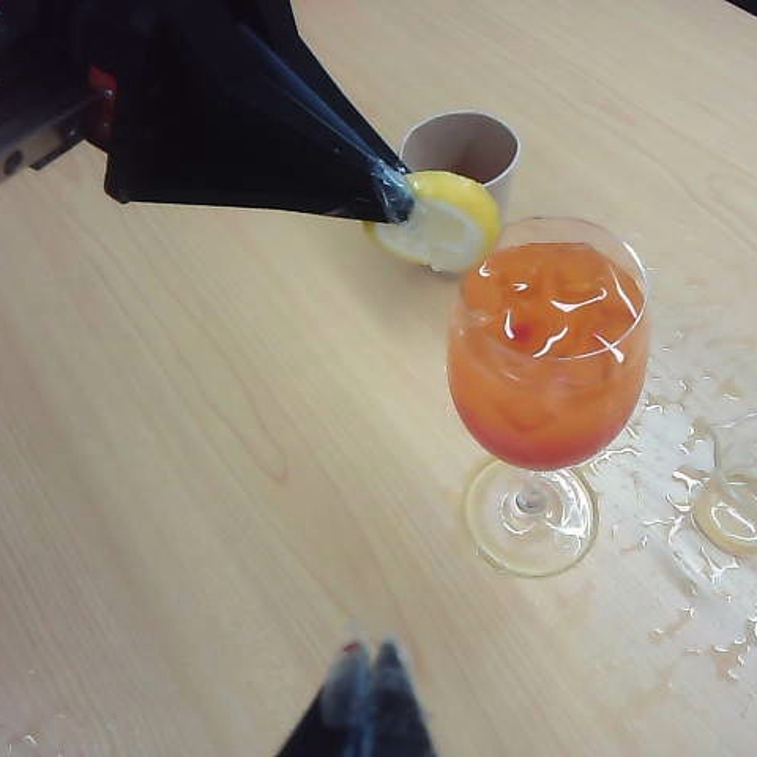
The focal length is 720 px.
L/R offset to the lemon slice (cm; use signs: + is right): 0.9
tool tip to the beige paper cup (cm): 42.7
the lemon slice up/down from approach axis (gripper frame) (cm; use signs: + is up): 0.5
